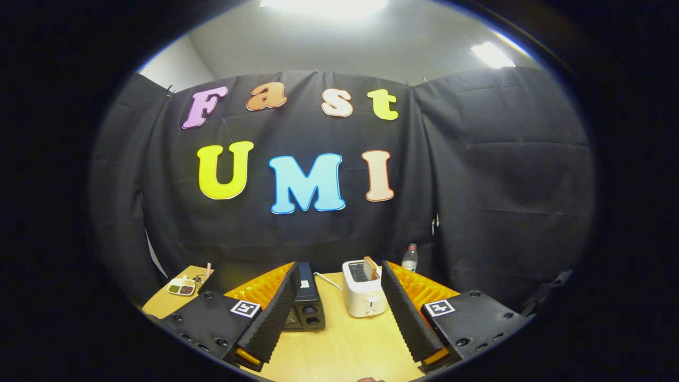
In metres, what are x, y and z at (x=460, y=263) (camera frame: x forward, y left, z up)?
(0.651, -0.594, -0.413)

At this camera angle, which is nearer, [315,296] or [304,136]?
[315,296]

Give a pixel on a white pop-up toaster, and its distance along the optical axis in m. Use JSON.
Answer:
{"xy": [362, 292], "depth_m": 0.410}

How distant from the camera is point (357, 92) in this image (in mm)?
890

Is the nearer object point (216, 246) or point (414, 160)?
point (216, 246)

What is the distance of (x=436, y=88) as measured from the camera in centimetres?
78.0

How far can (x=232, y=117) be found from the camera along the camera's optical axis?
2.234 feet

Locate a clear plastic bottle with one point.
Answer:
(409, 258)

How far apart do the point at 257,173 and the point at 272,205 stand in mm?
190

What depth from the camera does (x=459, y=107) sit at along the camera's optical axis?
26.38 inches

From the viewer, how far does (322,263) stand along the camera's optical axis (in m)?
0.814

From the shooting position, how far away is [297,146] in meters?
0.789

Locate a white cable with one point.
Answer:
(328,280)

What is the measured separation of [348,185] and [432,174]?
51.7 cm

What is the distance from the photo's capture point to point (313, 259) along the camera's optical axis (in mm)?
803

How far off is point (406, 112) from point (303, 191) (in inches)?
34.59

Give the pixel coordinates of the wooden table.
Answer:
(345, 345)

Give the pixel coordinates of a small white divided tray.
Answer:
(181, 288)

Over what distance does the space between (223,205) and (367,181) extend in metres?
0.756

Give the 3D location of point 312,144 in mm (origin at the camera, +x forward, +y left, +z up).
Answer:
(809, 157, 281)

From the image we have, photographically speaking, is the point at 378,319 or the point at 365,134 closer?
the point at 378,319

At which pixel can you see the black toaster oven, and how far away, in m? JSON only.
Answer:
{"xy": [306, 305], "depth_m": 0.325}

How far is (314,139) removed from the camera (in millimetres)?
811
